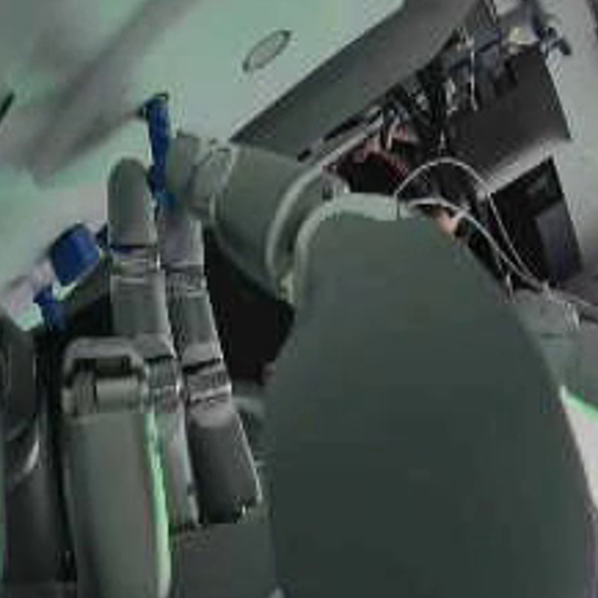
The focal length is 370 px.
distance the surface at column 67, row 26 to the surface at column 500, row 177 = 1.6 metres
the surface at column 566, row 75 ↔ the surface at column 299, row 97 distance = 3.1 metres
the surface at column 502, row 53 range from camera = 1.2 metres
